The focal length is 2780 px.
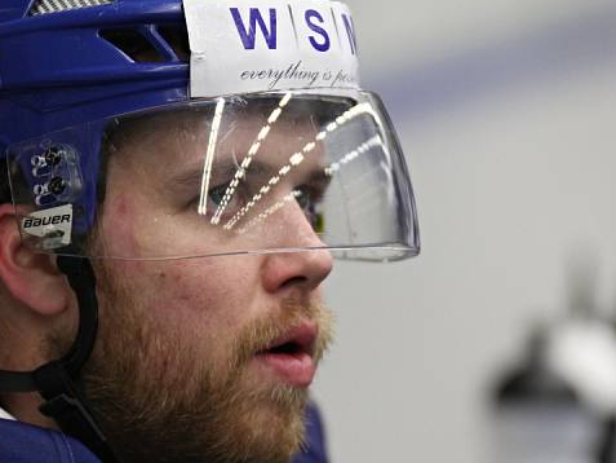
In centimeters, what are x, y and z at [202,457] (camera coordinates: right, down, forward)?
(-8, 17, 215)

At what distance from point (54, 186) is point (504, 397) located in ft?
7.55

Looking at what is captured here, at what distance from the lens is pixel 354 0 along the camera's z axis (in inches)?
194

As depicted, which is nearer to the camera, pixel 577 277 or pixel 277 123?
pixel 277 123

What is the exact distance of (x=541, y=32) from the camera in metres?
6.02

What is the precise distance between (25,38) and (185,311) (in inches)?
9.4

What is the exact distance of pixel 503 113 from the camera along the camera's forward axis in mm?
5849

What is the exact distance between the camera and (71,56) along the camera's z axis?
2.03m

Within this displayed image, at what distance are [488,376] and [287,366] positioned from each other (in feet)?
11.8

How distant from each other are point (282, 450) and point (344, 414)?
2.87 metres

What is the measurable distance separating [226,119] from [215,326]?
0.16 m

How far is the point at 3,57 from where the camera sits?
6.72 feet

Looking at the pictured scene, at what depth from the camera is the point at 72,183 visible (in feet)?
6.75

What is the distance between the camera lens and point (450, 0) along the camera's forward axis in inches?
214

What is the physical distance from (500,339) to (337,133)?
3686mm

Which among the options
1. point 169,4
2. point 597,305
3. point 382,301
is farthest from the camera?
point 597,305

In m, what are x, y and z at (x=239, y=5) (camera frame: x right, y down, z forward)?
(-0.05, -0.17, 2.07)

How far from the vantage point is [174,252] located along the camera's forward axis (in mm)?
2074

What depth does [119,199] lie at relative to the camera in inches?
82.4

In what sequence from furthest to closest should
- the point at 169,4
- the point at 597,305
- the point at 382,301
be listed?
the point at 597,305 → the point at 382,301 → the point at 169,4

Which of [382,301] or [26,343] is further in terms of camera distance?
[382,301]

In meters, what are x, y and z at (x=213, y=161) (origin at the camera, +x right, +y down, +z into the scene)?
(-0.07, -0.05, 2.07)
